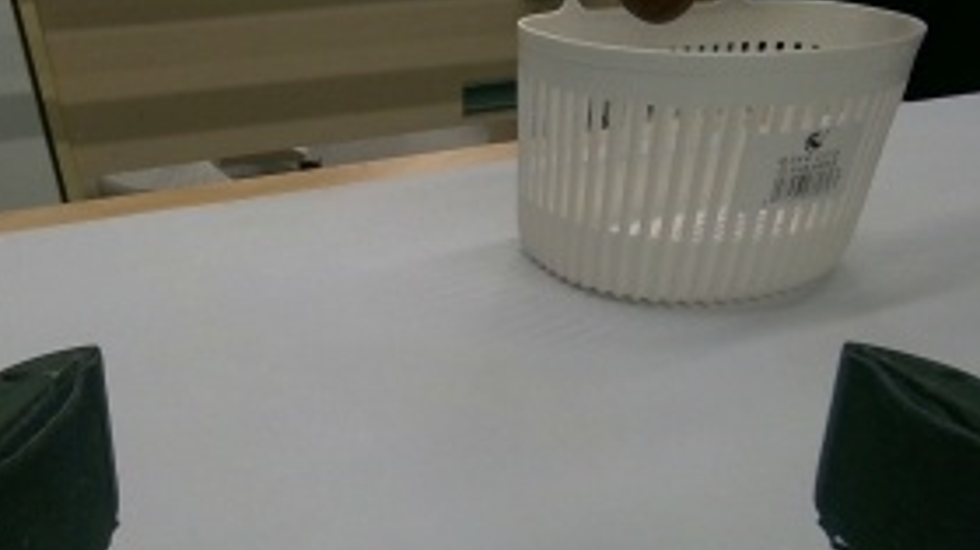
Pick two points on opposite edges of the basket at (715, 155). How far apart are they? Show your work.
Actual size ≈ 15.1 cm
Edges: (518, 48), (874, 174)
Size in pixels = sqrt((874 - 518)^2 + (174 - 48)^2) = 378 px
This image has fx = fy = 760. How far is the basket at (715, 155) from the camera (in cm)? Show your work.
Distance = focal length * actual size / size in pixels = 760 * 15.1 / 378 = 30.4 cm
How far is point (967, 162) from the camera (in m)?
0.454
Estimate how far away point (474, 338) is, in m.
0.296
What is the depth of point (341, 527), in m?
0.211
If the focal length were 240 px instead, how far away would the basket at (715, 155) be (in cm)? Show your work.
Distance = focal length * actual size / size in pixels = 240 * 15.1 / 378 = 9.6 cm
